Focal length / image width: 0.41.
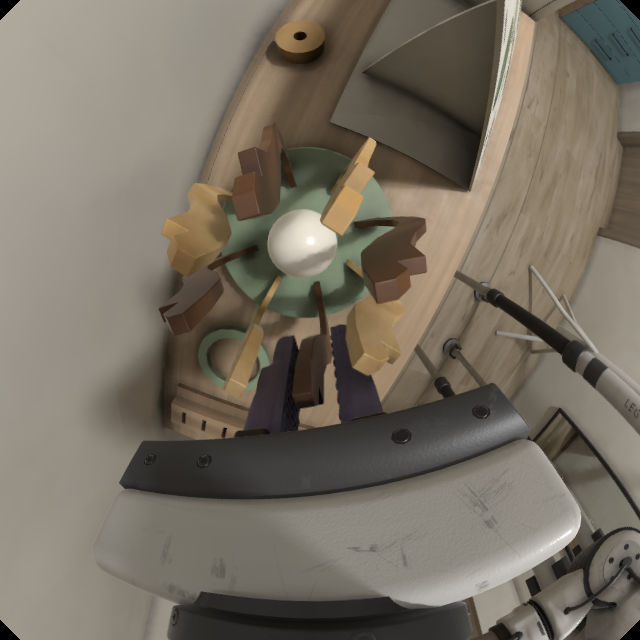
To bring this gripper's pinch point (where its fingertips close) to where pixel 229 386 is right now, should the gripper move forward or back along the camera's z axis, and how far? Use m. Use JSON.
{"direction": "back", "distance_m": 0.075}

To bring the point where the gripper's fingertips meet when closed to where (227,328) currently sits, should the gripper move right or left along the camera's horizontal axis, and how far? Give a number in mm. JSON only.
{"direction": "left", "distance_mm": 120}

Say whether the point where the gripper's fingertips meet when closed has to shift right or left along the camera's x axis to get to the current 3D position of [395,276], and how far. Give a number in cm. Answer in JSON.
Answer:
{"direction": "right", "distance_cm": 2.2}

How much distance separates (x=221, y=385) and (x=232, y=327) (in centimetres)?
9.9

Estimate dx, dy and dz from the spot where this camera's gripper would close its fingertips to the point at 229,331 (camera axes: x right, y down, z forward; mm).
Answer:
(-117, 0, 183)

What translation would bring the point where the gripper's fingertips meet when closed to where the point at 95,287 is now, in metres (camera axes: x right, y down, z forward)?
(-0.176, -0.040, 0.003)

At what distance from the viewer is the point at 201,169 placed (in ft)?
0.85

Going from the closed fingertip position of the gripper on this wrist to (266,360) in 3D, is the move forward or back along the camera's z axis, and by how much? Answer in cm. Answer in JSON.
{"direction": "forward", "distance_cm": 20.2}

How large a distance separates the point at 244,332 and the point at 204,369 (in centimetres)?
9.3

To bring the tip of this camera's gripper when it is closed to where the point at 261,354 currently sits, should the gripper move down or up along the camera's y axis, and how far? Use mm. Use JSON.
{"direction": "down", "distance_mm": 32}

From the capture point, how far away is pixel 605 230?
0.86m

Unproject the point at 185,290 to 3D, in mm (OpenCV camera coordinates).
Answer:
(-59, -13, 105)

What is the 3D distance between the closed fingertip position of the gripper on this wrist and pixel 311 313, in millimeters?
151

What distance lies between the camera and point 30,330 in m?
0.09

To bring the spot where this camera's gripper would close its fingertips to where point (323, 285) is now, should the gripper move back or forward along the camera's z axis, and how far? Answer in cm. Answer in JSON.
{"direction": "forward", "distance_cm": 13.6}

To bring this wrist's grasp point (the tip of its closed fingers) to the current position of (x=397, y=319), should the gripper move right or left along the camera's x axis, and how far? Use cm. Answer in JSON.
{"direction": "right", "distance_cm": 5.2}

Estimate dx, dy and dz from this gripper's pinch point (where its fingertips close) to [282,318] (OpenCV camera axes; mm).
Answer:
(-47, -17, 190)

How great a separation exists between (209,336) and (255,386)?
0.327 ft

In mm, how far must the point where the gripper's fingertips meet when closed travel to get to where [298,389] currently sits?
72

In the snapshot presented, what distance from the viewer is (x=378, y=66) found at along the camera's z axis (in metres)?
0.19
